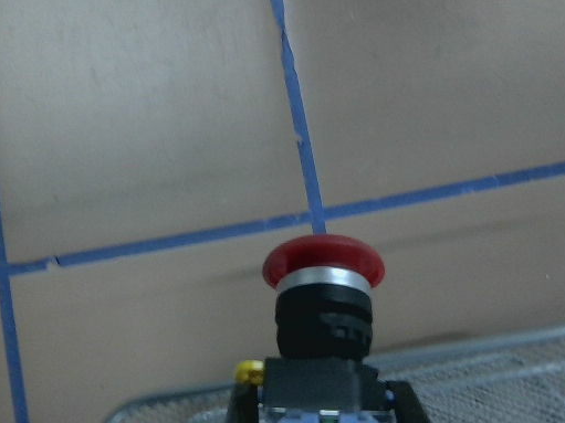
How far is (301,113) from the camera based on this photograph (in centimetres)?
38.9

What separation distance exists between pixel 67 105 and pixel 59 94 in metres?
0.011

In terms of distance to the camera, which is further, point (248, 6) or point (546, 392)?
point (248, 6)

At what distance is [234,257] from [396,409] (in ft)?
0.809

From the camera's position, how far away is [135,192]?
38.5 cm

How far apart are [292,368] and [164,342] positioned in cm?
24.7

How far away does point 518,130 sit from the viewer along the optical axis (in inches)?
15.03

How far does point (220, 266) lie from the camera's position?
1.234 feet

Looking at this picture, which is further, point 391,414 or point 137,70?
point 137,70

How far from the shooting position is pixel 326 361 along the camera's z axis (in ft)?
0.484

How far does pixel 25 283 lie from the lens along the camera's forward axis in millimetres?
379

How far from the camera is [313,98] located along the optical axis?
39.0 centimetres

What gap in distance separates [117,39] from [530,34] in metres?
0.316

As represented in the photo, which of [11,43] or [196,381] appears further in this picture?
[11,43]

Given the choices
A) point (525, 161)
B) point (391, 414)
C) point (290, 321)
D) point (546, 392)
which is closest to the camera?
point (391, 414)

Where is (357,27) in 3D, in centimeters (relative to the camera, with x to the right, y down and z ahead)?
(5.8, -14.2, 39.6)

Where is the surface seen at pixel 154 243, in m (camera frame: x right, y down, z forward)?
(-0.095, 0.024, 0.380)

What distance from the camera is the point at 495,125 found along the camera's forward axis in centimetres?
38.3

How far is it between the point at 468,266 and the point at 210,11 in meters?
0.275

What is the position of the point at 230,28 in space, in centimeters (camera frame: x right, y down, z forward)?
(-4.0, -14.2, 39.9)

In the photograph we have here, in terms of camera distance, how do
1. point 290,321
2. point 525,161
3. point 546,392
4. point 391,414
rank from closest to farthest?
point 391,414 < point 290,321 < point 546,392 < point 525,161

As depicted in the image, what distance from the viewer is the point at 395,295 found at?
370 mm

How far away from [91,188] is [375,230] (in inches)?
8.46
